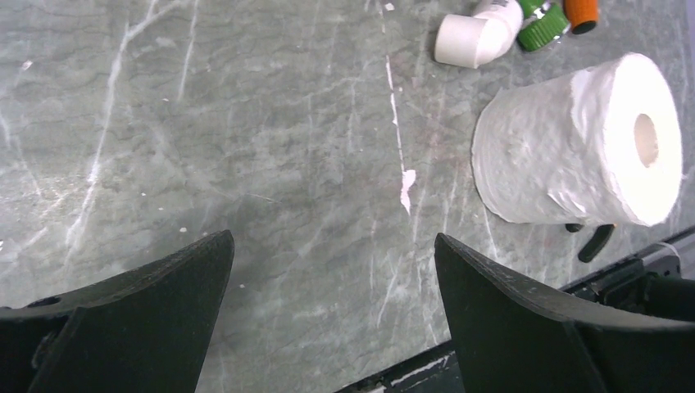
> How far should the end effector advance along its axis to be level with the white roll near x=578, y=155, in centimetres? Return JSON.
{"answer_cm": 8.1}
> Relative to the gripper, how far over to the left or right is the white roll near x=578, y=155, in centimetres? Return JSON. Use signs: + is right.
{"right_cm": 15.1}
